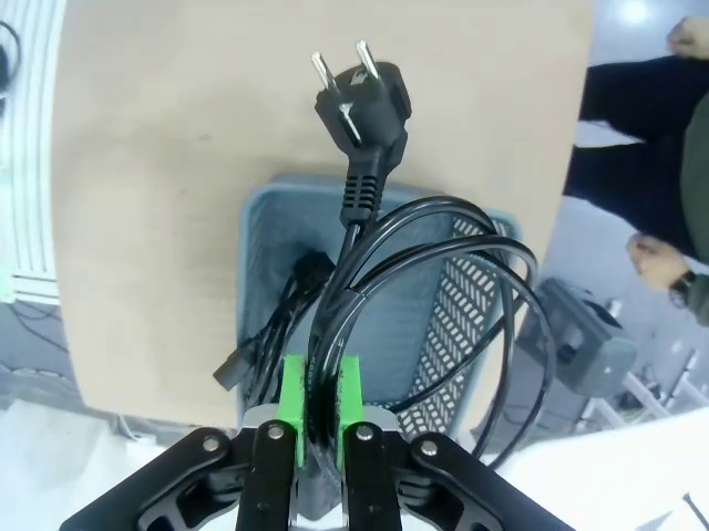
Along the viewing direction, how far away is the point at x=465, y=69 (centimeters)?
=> 37.3 centimeters
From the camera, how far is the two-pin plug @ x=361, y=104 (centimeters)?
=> 14.0 centimeters
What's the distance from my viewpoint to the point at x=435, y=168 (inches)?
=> 16.2 inches
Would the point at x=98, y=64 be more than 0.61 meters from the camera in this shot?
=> no
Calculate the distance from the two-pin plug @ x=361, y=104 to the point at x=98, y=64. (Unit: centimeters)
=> 35.7 centimeters
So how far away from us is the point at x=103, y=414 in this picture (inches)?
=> 56.1 inches
